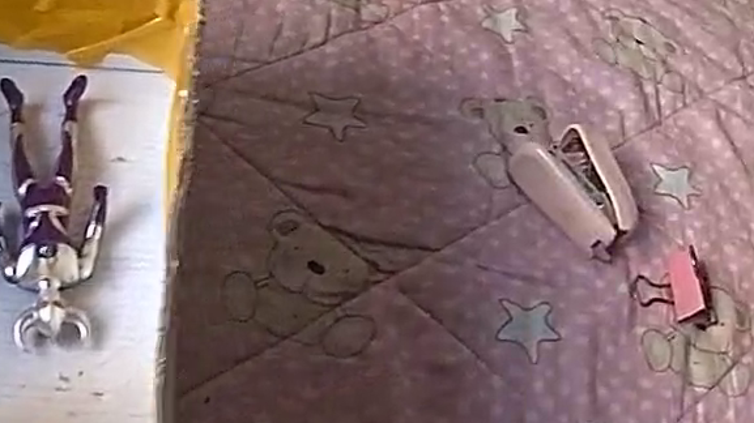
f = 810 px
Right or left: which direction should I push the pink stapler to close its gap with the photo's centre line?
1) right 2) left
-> 2)
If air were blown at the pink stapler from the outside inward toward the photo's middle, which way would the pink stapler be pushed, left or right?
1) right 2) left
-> 2)
